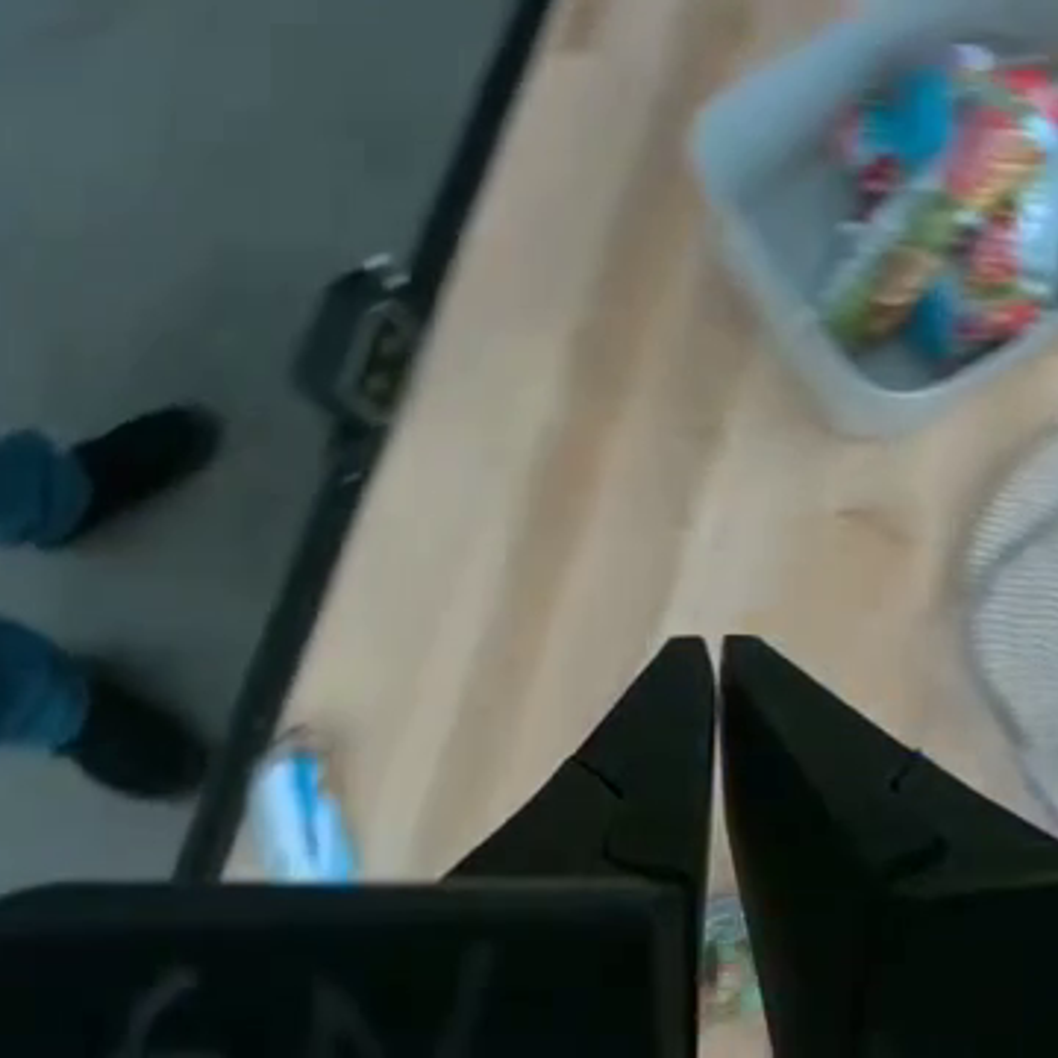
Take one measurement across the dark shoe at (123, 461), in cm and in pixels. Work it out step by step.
Real size ≈ 10.6 cm
Opposite edges: (107, 432), (145, 501)
Apparent size = √((145 - 107)² + (501 - 432)²) = 79 px
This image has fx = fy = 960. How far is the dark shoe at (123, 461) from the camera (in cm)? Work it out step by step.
Depth = focal length × real size / apparent size = 960 × 10.6 / 79 = 128.8 cm
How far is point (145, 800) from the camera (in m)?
1.228
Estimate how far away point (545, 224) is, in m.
0.441
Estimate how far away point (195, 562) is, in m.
1.292
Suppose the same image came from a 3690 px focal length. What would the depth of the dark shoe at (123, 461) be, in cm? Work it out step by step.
Depth = focal length × real size / apparent size = 3690 × 10.6 / 79 = 495.1 cm
